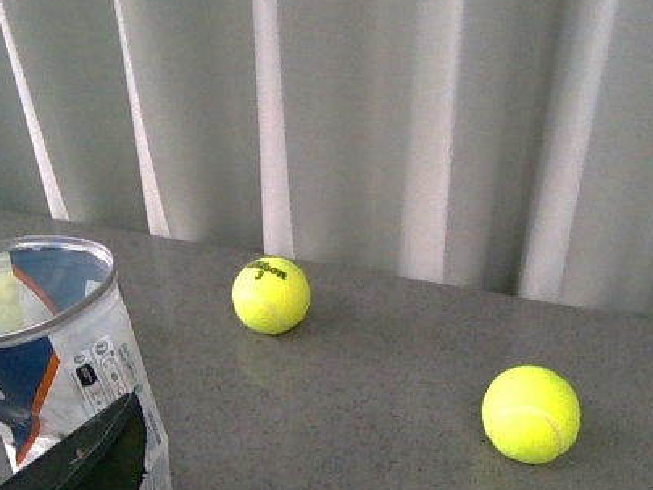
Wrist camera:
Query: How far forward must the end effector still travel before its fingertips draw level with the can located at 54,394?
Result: about 0.123 m
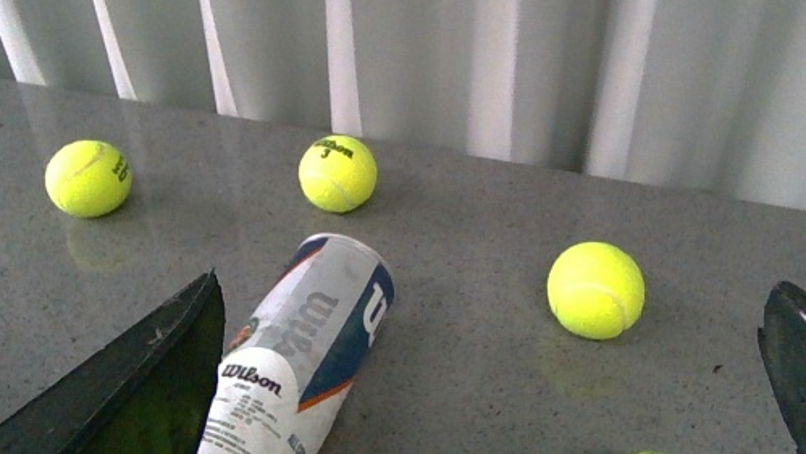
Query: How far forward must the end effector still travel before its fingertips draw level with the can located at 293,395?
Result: about 0.152 m
